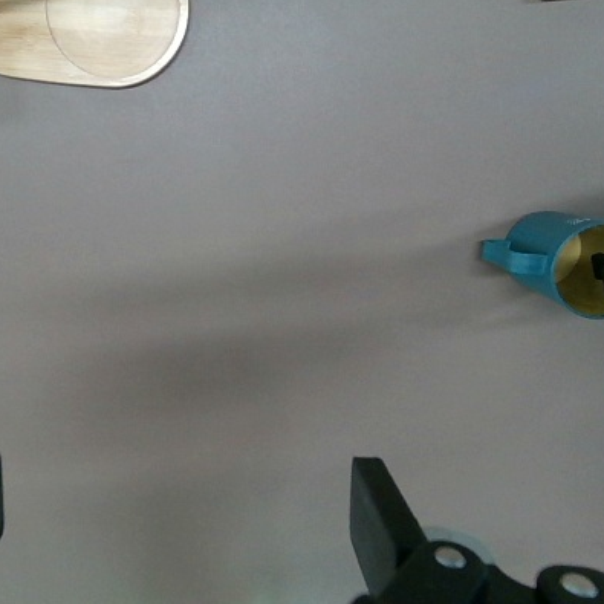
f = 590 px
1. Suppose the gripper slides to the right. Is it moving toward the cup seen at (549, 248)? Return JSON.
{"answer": true}
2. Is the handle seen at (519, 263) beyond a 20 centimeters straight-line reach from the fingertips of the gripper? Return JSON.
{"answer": true}
